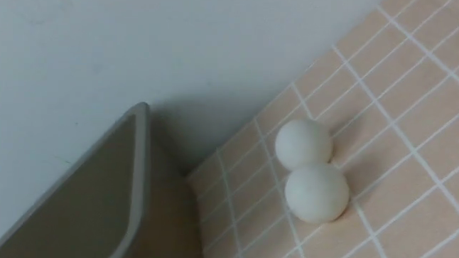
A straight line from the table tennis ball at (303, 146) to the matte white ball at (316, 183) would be 0.05 m long.
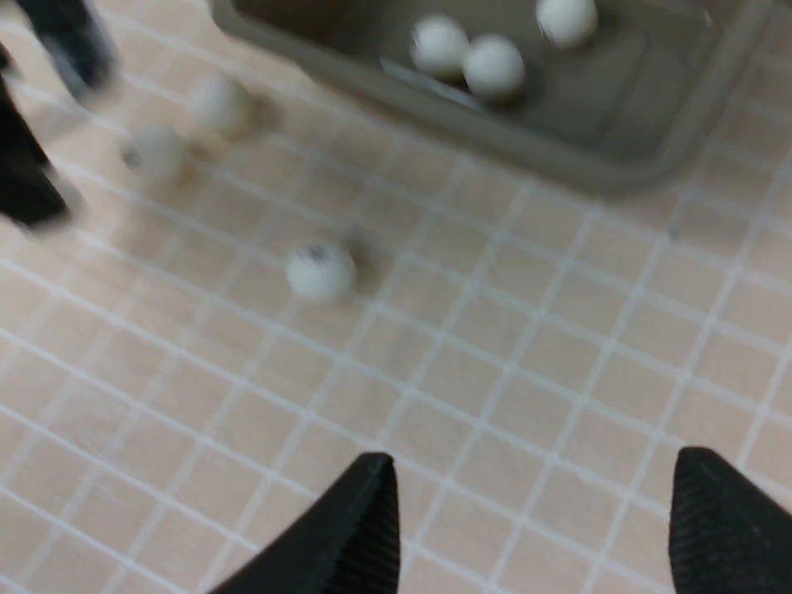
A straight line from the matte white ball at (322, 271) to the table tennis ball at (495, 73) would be 0.17 m long.
